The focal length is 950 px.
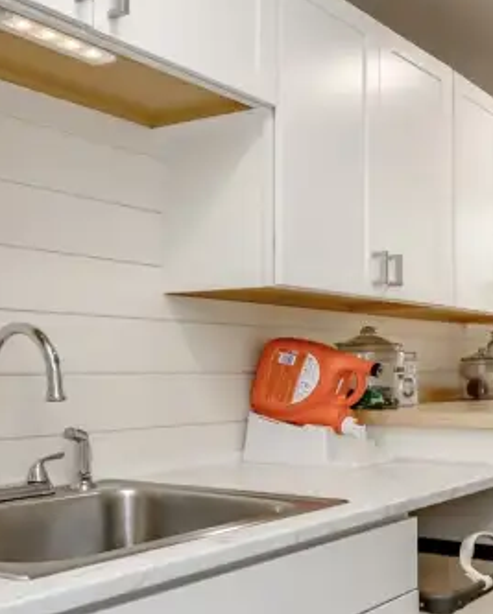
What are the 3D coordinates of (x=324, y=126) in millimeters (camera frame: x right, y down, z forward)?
(179, -400, 2221)

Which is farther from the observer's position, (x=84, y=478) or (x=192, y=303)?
(x=192, y=303)

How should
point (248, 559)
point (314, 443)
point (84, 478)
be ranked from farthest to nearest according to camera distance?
point (314, 443) > point (84, 478) > point (248, 559)

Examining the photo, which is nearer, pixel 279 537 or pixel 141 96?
pixel 279 537

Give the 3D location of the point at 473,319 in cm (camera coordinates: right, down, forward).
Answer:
(80, 4, 334)

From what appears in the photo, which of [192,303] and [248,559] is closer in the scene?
[248,559]

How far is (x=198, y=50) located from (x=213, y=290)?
0.54 meters

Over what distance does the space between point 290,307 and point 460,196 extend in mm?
609

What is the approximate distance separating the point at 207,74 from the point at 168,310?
0.61 meters

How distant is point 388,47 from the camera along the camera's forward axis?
2494 mm

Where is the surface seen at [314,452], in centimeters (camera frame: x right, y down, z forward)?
(17, 37, 237)

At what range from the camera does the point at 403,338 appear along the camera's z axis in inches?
131

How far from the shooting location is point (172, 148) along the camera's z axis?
2.26m

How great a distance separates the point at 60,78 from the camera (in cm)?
195

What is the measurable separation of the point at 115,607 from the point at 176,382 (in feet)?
3.94

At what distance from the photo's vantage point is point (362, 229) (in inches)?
92.3

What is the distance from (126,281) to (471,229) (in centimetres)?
117

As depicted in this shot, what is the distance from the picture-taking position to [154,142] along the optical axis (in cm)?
228

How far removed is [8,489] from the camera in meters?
1.81

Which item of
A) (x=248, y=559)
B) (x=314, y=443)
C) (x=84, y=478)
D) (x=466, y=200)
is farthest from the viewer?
(x=466, y=200)

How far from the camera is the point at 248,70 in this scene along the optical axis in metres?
2.01

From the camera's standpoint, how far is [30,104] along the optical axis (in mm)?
2016

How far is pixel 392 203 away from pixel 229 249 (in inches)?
21.2
